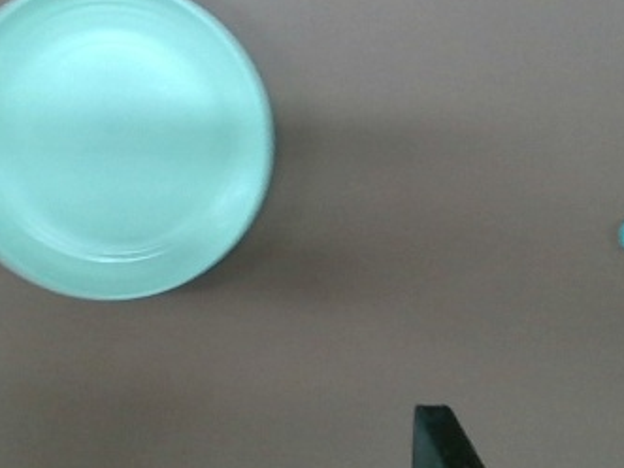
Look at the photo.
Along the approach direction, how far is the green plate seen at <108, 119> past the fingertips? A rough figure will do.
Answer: 30cm
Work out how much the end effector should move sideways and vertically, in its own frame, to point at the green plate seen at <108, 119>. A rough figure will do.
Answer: 8cm left, 5cm up
